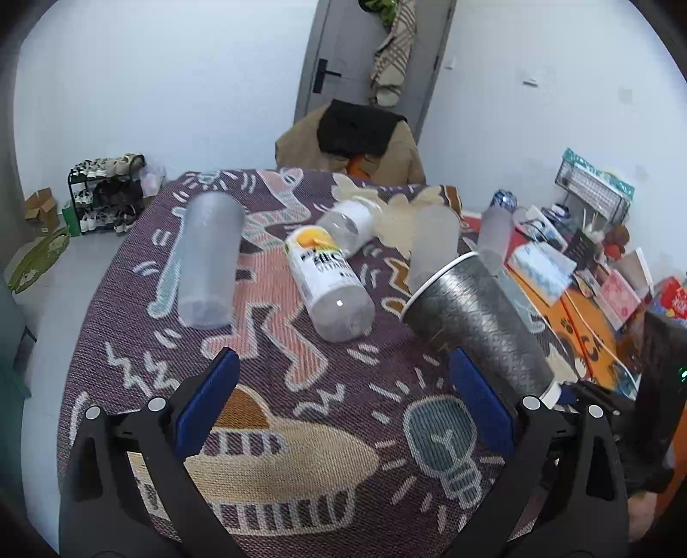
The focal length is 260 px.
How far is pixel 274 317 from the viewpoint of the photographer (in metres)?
0.274

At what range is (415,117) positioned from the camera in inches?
62.07

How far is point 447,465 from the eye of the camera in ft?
0.592

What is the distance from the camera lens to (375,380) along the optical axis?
0.242 m

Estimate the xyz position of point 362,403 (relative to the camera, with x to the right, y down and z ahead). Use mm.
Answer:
(17, 116, 218)

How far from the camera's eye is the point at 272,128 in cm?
145.9

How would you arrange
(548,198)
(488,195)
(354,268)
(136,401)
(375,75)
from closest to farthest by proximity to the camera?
(136,401)
(354,268)
(548,198)
(488,195)
(375,75)

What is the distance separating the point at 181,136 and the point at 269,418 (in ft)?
5.911

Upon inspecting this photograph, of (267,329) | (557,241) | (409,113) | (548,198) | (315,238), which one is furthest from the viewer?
(409,113)

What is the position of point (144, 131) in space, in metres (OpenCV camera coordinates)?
(-1.305, -0.946, 1.166)

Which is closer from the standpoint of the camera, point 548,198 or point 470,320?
point 470,320

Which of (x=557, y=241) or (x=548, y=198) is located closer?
(x=557, y=241)

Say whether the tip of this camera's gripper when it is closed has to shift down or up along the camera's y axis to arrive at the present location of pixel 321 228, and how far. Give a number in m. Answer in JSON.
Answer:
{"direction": "up", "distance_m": 0.090}

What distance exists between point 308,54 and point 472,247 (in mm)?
1505

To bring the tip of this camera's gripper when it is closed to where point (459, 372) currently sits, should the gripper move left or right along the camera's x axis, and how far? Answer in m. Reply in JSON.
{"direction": "right", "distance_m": 0.051}

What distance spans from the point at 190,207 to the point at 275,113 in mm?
1473

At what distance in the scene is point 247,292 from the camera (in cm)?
29.2

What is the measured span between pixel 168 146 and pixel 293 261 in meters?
1.722

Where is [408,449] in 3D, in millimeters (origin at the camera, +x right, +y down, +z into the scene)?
(57, 154, 191)

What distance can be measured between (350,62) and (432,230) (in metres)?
1.526

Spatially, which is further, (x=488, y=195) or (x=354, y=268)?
(x=488, y=195)

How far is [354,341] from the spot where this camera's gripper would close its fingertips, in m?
0.145

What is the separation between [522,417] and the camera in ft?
0.200

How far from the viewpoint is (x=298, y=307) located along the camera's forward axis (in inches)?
11.51

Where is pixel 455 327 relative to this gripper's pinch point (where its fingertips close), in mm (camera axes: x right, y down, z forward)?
(78, 1, 38)

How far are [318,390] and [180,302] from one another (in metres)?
0.151

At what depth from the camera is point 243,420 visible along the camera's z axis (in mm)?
184
